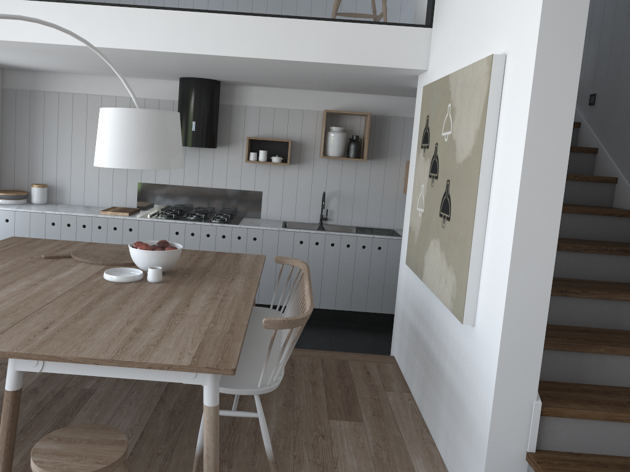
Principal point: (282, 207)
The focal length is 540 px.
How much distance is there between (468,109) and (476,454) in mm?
1577

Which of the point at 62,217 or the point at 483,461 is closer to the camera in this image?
the point at 483,461

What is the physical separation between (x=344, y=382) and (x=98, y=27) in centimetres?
300

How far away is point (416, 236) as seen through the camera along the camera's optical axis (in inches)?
139

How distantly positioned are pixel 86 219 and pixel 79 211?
0.22 metres

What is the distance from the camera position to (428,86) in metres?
3.50

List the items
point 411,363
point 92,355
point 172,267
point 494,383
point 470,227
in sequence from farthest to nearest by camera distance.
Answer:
1. point 411,363
2. point 172,267
3. point 470,227
4. point 494,383
5. point 92,355

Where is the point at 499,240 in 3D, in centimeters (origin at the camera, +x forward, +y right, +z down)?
(229, 91, 14)

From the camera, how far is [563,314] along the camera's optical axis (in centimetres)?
276

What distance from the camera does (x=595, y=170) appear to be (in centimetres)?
374

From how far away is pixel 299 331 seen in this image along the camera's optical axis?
2.47m

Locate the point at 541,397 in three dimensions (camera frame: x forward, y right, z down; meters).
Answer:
(2.32, 1.10, 0.82)

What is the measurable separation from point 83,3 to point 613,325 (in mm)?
3829

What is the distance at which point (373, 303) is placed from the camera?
5.36 meters

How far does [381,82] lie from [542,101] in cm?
268

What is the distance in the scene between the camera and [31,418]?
293 centimetres

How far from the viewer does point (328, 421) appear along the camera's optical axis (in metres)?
3.12

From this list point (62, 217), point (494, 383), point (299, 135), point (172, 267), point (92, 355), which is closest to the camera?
point (92, 355)

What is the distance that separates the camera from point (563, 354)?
2.50 meters

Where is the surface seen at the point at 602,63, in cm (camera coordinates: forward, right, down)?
(380, 222, -100)

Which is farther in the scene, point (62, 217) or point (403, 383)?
point (62, 217)

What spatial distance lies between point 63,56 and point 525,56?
365cm

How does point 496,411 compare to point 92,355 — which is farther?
point 496,411
